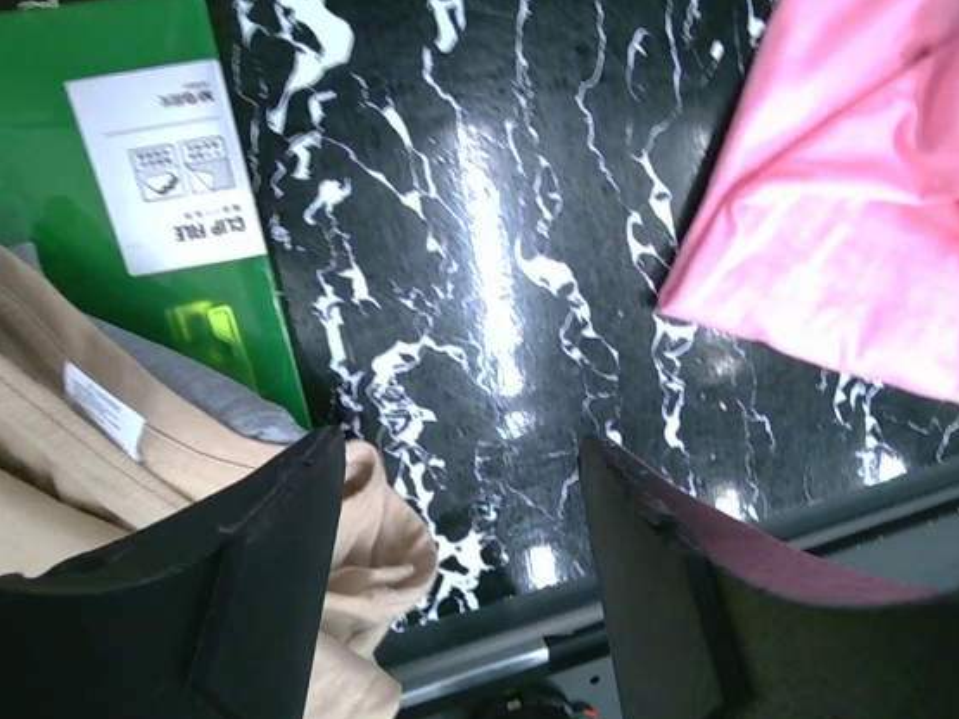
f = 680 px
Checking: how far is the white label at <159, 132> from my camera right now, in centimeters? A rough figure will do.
24 cm
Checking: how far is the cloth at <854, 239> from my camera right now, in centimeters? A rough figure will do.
33 cm
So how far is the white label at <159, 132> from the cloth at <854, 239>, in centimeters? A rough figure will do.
32 cm
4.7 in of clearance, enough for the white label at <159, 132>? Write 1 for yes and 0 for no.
1
